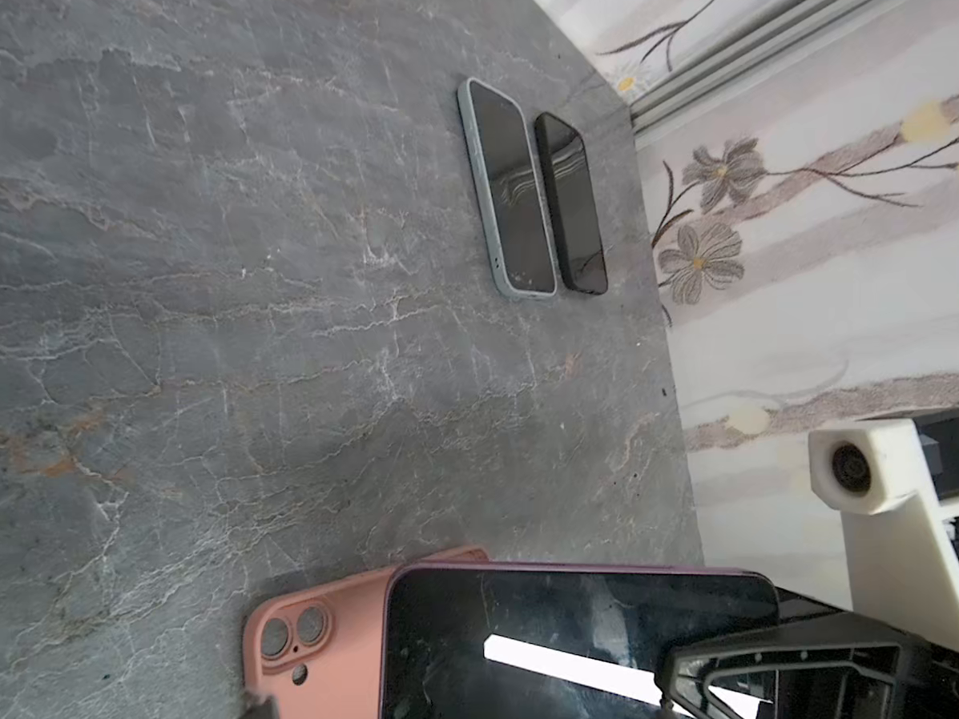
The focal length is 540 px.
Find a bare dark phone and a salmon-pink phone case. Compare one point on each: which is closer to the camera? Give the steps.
Bare dark phone: pixel (558, 141), depth ≈ 48.1 cm
Salmon-pink phone case: pixel (318, 672), depth ≈ 23.0 cm
Depths: 23.0 < 48.1
Closer: salmon-pink phone case
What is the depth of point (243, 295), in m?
0.235
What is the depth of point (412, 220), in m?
0.328
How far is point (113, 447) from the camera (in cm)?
18.7
